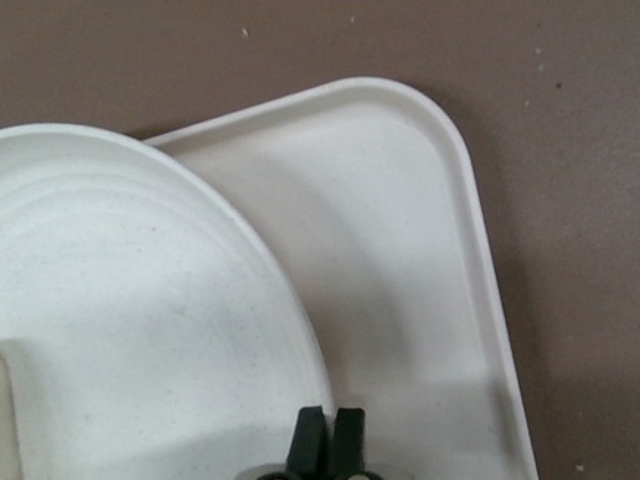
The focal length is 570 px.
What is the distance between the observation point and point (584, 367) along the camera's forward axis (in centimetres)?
15.8

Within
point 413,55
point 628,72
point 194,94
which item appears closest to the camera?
point 628,72

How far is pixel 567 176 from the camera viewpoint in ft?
0.52

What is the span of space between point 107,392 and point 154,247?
0.05 meters

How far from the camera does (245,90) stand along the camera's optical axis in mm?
194

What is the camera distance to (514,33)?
0.538ft

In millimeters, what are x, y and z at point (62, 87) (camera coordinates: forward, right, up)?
(220, -96, 57)

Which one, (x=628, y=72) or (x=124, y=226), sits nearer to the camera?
(x=628, y=72)

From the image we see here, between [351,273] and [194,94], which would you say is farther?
[194,94]

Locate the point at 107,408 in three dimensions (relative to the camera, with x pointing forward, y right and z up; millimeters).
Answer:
(198, -71, -57)

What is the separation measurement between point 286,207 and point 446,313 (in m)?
0.06

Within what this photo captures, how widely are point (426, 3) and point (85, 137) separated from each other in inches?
4.40

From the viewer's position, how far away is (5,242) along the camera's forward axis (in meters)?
0.20

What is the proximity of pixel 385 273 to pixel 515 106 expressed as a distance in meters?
0.06

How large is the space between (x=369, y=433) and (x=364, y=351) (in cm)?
2.5

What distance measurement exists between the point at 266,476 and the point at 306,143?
100 mm

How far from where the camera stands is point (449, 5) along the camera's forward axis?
17.1 cm

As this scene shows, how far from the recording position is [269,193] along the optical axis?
0.18 m

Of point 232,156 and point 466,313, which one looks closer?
point 466,313

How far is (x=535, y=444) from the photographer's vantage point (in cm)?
16.2

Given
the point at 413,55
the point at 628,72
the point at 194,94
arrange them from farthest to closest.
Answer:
1. the point at 194,94
2. the point at 413,55
3. the point at 628,72

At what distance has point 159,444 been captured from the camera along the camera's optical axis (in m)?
0.19

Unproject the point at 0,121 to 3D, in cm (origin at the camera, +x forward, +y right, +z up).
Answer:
(22.9, -12.3, 4.6)
